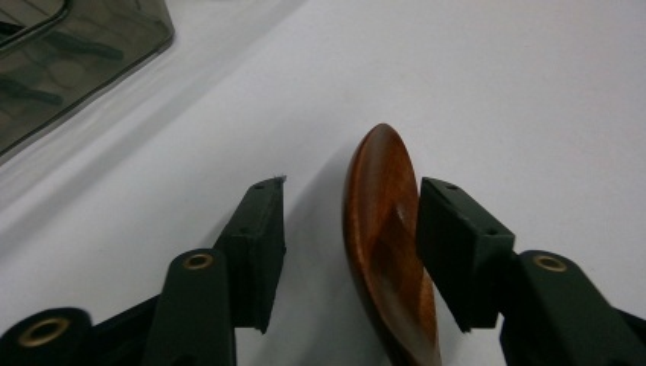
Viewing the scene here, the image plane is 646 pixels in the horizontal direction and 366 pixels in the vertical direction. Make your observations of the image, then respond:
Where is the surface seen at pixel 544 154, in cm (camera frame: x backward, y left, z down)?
(-13.4, -9.2, -1.1)

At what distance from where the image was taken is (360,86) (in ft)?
0.47

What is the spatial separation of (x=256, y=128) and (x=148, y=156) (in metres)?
0.04

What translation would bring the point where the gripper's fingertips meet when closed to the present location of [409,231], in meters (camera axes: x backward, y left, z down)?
(0.026, -0.012, 0.006)

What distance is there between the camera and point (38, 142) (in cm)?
12.1

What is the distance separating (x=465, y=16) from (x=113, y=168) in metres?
0.18

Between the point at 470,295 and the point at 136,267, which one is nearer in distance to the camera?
the point at 470,295

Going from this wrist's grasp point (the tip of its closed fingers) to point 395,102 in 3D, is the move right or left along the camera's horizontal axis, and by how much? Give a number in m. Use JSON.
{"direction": "right", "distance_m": 0.021}

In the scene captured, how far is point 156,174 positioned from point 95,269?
36 millimetres

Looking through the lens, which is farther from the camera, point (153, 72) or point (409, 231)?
point (153, 72)

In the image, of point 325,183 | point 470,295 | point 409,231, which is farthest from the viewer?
point 325,183

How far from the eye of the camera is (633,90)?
6.11 inches

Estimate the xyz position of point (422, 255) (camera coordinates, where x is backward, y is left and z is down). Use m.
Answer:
(-0.082, -0.025, 0.018)

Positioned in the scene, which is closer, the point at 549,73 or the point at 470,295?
the point at 470,295

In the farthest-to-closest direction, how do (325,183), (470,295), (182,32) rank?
(182,32), (325,183), (470,295)

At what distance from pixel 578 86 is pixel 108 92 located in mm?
209

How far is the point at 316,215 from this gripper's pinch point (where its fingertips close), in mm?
14

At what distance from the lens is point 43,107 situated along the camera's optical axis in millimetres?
116

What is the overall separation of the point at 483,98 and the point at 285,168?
3.72 inches

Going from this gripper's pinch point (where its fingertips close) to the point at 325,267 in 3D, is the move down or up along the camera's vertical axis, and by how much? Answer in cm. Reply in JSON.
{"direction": "down", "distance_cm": 2.1}

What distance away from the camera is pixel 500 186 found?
0.413 ft

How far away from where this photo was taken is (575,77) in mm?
157

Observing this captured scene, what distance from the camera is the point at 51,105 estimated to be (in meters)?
0.12

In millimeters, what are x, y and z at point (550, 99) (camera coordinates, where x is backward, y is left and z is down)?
(-149, -104, -37)

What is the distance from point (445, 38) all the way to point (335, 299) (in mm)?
136

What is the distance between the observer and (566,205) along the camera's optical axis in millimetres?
124

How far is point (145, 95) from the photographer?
0.441 feet
